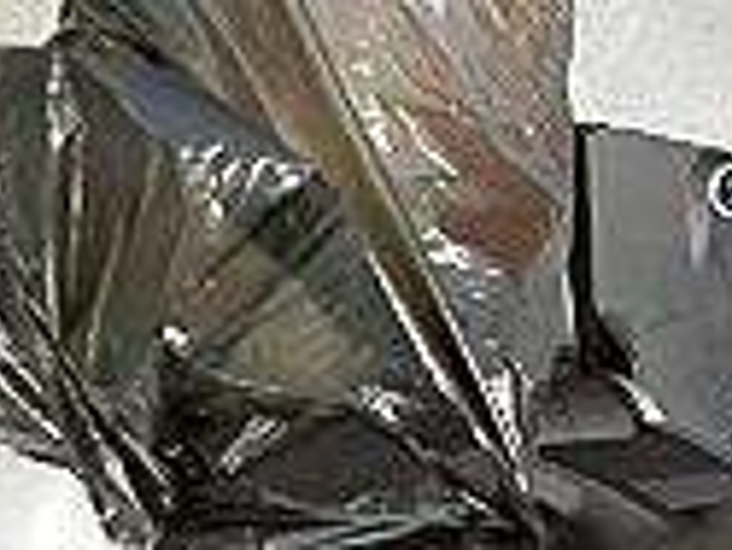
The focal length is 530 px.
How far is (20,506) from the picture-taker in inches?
26.96

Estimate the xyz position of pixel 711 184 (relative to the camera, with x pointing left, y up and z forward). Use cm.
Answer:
(-37.4, 9.9, 54.6)

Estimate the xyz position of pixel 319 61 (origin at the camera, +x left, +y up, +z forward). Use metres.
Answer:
(0.012, 0.055, 0.139)

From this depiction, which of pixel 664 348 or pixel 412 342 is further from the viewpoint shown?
pixel 664 348

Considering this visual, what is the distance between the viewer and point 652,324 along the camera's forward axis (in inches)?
20.41

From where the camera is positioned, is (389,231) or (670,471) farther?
(670,471)

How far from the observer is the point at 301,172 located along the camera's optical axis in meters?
0.131

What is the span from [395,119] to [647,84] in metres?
0.926

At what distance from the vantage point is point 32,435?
18.9cm

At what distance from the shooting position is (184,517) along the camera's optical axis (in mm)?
168

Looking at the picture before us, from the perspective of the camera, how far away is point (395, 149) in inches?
5.65

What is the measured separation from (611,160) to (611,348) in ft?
0.633

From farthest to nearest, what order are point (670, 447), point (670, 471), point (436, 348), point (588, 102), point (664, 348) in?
point (588, 102)
point (664, 348)
point (670, 447)
point (670, 471)
point (436, 348)

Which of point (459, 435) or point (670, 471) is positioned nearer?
point (459, 435)

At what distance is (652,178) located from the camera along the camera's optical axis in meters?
0.538

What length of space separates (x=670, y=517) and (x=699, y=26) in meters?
1.019

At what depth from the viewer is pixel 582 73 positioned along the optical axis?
2.774ft

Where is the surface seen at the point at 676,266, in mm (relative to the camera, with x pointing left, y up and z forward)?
(-327, 9, 534)

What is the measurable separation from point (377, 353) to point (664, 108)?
0.973 m

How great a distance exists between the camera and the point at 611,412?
397mm

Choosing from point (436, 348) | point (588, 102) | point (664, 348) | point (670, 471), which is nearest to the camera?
point (436, 348)

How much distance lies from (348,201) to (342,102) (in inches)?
1.04

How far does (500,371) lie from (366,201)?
0.188 ft
